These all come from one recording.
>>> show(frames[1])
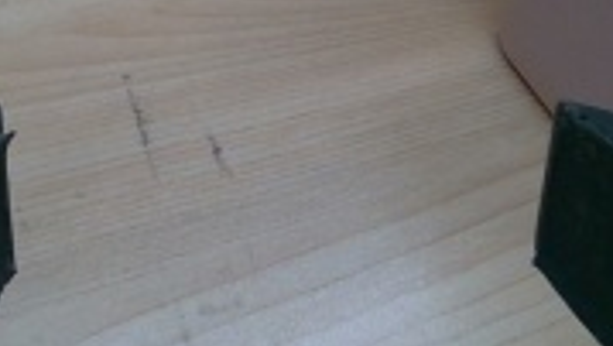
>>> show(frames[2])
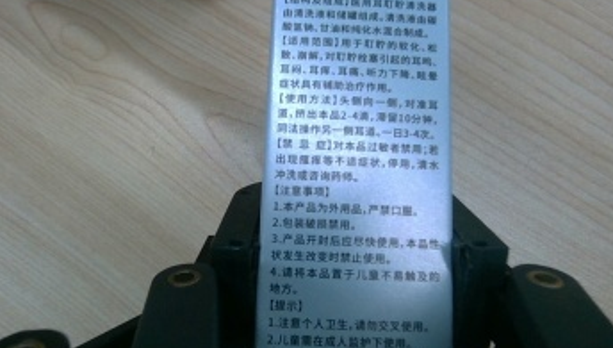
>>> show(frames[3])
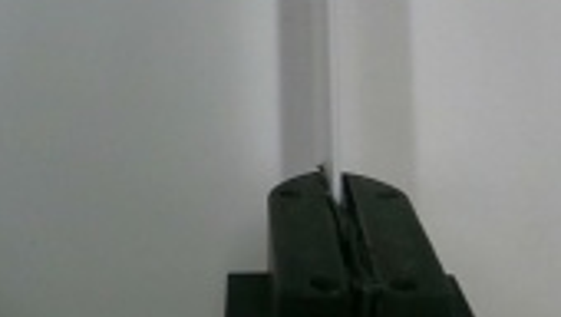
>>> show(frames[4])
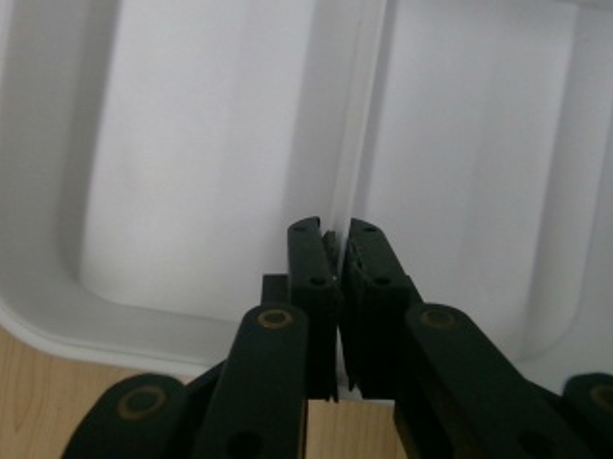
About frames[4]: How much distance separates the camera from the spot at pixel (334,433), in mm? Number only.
252
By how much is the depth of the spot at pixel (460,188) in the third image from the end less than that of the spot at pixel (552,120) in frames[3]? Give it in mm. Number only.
25
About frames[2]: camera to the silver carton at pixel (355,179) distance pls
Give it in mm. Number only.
73
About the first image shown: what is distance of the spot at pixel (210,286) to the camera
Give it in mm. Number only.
215
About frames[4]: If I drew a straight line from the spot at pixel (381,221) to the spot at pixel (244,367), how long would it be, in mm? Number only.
133
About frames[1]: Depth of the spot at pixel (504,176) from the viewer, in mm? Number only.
246
